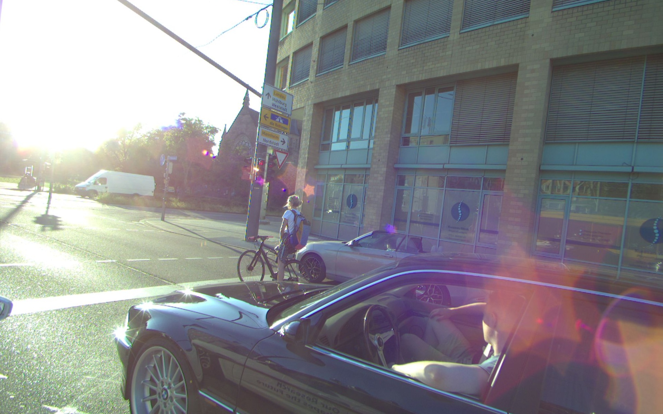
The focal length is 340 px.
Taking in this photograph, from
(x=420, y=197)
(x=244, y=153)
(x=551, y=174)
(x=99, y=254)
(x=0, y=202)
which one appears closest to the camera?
(x=99, y=254)

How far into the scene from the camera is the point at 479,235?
12391mm

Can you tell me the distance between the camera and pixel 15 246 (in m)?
7.16

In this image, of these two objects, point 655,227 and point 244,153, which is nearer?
point 655,227

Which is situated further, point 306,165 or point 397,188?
point 306,165

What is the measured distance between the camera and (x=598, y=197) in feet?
41.7

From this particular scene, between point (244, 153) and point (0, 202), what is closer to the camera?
point (0, 202)

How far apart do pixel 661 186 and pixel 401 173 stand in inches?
324

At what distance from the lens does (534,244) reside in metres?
11.3

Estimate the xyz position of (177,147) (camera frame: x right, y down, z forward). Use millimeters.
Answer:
(-20786, -8898, 45538)

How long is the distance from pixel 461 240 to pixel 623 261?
466cm

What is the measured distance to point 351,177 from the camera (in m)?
18.6

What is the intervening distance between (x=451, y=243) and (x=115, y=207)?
73.6ft

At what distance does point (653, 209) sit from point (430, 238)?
658cm

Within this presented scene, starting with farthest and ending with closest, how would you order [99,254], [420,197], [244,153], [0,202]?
[244,153], [0,202], [420,197], [99,254]

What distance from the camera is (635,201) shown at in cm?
982

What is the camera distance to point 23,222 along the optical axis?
10.9 m

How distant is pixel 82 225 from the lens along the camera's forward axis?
12.4m

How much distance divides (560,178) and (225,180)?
5016 cm

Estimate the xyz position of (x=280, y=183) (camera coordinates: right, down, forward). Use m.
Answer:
(-9.65, -5.91, 63.07)

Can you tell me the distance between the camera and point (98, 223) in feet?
45.4

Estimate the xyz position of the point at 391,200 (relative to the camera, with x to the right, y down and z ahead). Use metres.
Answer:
(2.52, -0.63, 14.72)

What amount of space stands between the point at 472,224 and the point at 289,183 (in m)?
68.3
